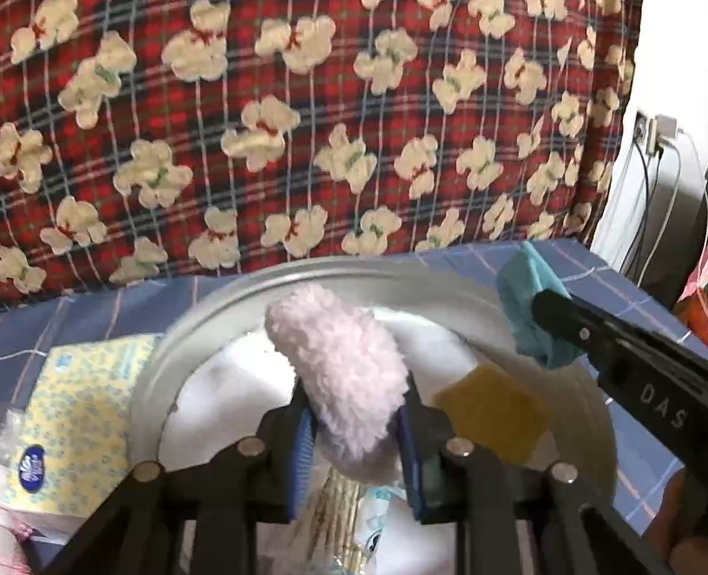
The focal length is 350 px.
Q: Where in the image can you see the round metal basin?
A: (x=229, y=302)
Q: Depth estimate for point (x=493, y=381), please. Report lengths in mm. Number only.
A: 193
